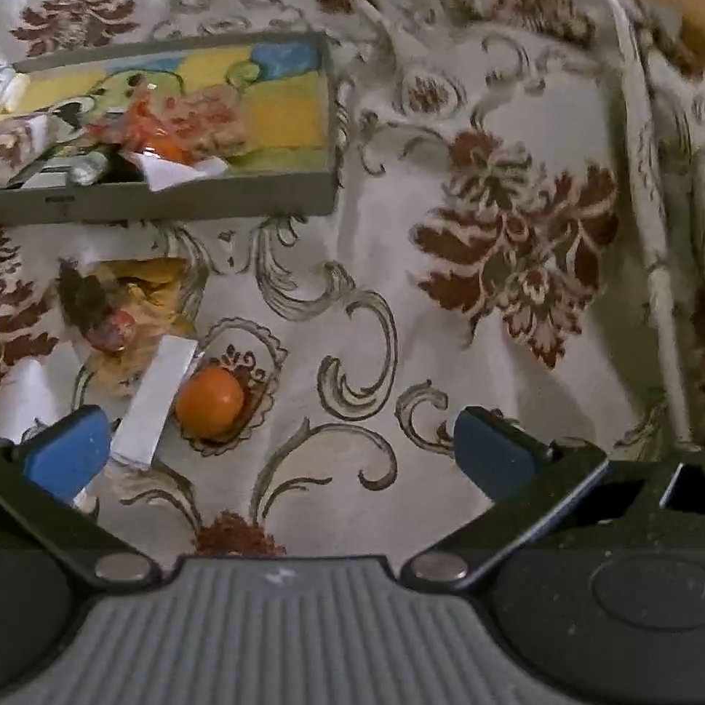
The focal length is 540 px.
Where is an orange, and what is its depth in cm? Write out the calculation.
Position in the image: (208, 407)
Endpoints: (188, 431), (232, 374)
Size in the image = sqrt((232 - 188)^2 + (431 - 374)^2) = 72 px
Physical size ≈ 3.5 cm
Distance from the camera = focal length * physical size / size in the image = 540 * 3.5 / 72 = 26.2 cm
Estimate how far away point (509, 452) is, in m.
0.10
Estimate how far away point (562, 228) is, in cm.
29.4
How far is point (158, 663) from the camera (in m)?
0.04
